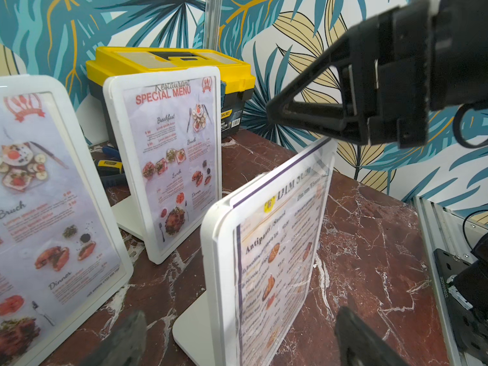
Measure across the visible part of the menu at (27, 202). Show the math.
Actual size ≈ 20.8 cm
Opposite edges: (27, 94), (27, 351)
Apparent size = 351 - 94 = 257 px
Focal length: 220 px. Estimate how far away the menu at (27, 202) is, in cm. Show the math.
Distance from the camera = focal length · actual size / apparent size = 220 · 20.8 / 257 = 17.8 cm
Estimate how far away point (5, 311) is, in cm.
17.6
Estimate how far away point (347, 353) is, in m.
0.084
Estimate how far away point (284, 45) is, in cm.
61.4
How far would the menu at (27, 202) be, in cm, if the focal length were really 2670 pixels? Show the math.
Distance from the camera = focal length · actual size / apparent size = 2670 · 20.8 / 257 = 216.1 cm
